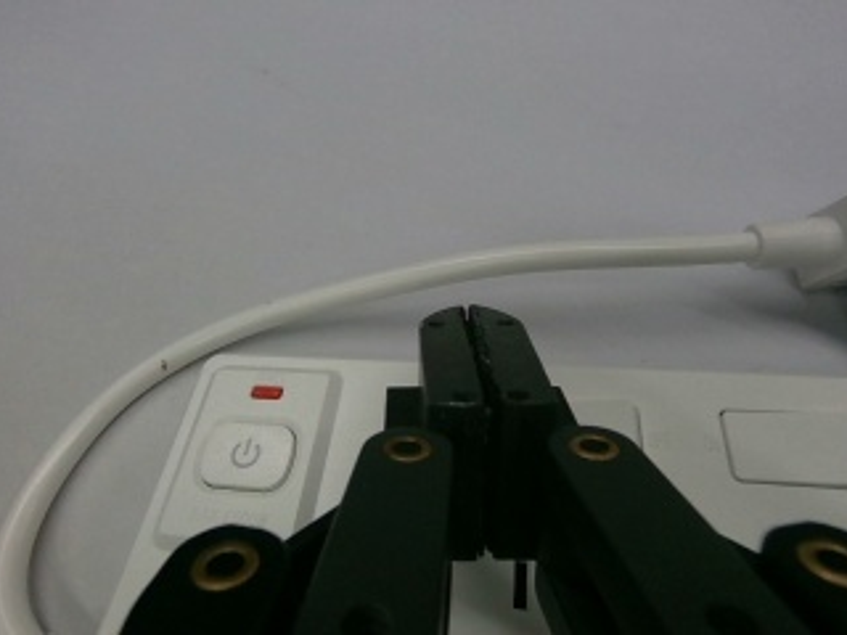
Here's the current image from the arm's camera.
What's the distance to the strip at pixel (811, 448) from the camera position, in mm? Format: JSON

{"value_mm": 99}

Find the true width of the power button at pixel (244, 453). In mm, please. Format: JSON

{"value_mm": 12}

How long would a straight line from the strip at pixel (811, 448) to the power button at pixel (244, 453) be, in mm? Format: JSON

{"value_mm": 101}

